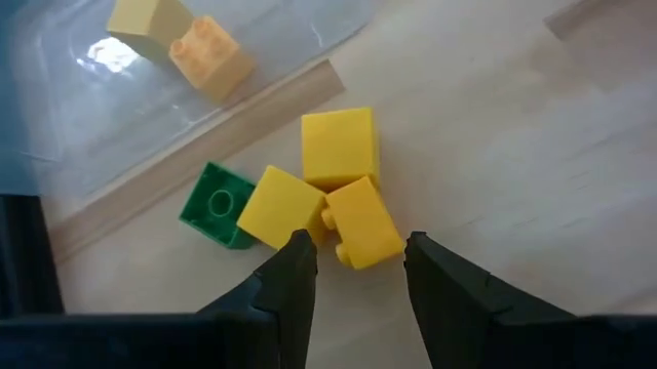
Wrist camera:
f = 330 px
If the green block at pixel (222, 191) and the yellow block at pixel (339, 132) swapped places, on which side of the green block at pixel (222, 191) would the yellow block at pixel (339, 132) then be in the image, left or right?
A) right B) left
B
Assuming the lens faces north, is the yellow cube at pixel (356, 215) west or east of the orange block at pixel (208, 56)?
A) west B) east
B
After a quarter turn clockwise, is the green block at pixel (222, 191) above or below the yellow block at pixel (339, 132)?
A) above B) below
A
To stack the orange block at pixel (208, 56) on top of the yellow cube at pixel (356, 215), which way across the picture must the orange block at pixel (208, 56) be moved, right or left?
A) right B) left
A
